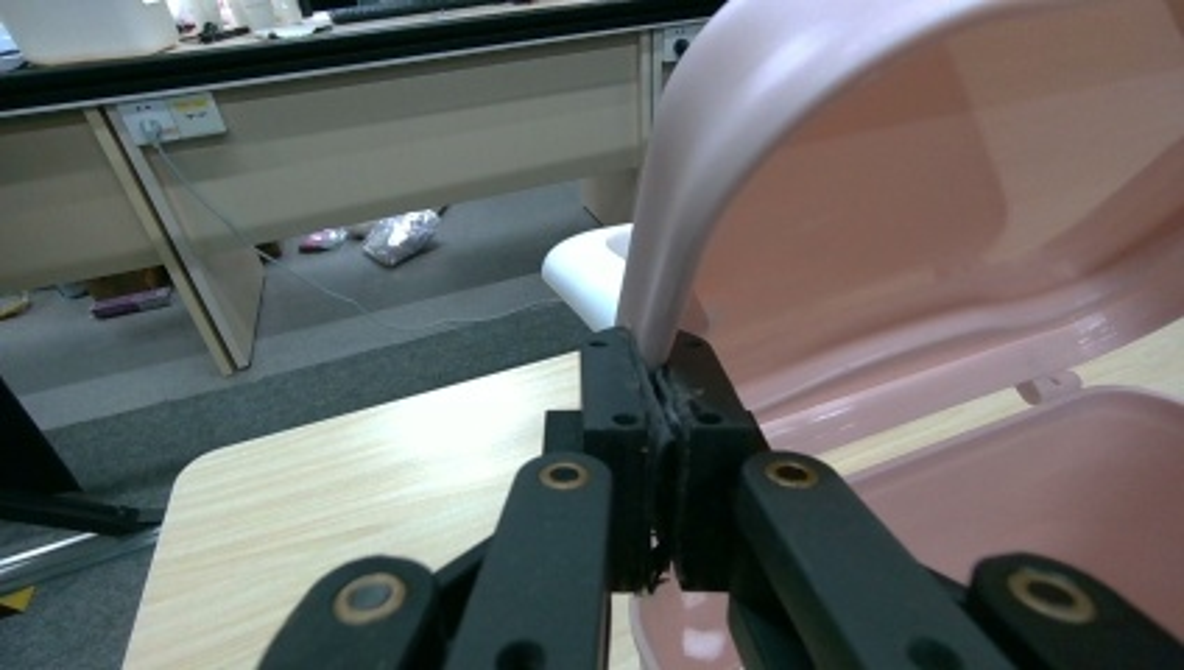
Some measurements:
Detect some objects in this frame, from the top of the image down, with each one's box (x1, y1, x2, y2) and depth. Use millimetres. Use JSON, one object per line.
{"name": "office desk", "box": [0, 0, 718, 374], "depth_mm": 1343}
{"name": "white power socket", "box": [117, 92, 226, 145], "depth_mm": 1221}
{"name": "clear plastic bag", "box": [363, 209, 438, 268], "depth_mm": 2000}
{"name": "clear plastic bag", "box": [299, 229, 346, 254], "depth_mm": 2106}
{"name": "office desk", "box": [126, 321, 1184, 667], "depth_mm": 357}

